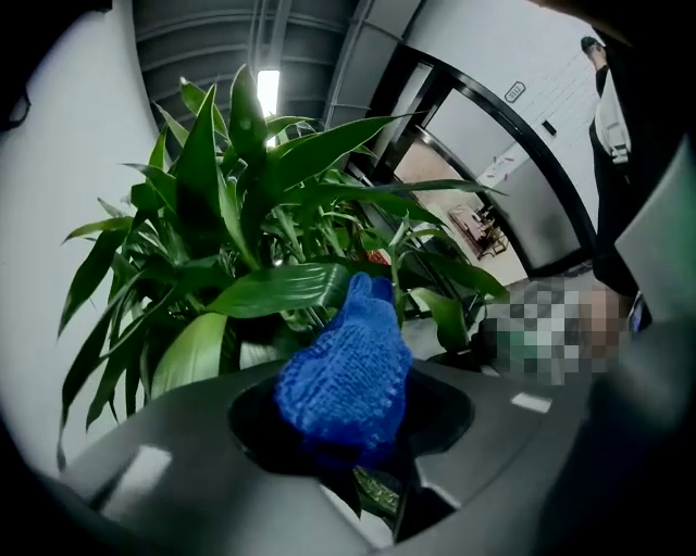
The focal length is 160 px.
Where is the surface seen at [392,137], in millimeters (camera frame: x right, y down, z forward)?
(657, -1946, 1872)

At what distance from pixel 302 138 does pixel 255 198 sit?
0.449 feet

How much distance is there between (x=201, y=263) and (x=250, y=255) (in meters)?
0.055

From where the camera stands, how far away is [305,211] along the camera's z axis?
21.1 cm

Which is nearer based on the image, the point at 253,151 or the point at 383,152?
the point at 253,151

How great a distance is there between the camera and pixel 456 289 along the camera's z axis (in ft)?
6.490

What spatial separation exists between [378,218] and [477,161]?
1.553 metres

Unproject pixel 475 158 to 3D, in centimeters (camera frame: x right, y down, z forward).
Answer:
(157.0, -141.3, 141.5)

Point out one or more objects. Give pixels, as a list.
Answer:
- broad leaf [272,288]

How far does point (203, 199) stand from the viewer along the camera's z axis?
0.446ft

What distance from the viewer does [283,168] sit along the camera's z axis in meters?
0.132

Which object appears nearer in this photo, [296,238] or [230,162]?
[230,162]

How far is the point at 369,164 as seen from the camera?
245.8 cm

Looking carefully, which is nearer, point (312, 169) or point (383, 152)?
point (312, 169)

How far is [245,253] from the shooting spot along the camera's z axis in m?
0.172

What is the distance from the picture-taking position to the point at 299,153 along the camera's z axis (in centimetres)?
12.3

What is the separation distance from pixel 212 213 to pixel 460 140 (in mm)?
2561

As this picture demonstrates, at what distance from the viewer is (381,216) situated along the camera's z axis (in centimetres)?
234.5
